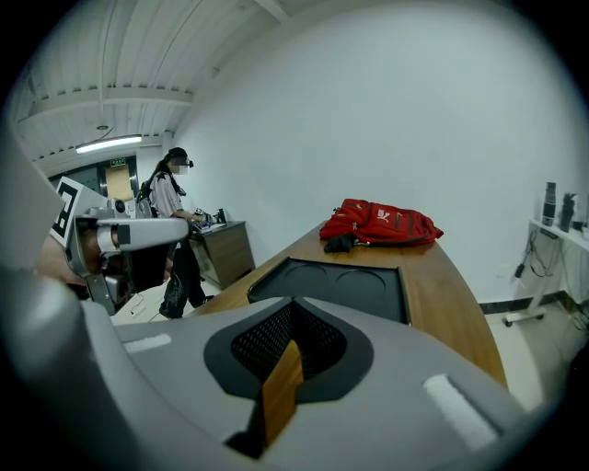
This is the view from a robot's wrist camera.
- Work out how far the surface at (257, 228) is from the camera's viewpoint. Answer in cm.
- 139.2 centimetres, roughly.
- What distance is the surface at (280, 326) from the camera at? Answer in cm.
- I'd estimate 8.6 centimetres.
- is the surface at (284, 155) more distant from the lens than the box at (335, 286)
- yep
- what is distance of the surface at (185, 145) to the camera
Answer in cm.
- 181.3 centimetres from the camera.
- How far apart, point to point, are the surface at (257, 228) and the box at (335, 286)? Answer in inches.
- Roughly 49.9 inches.
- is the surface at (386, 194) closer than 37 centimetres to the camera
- nope
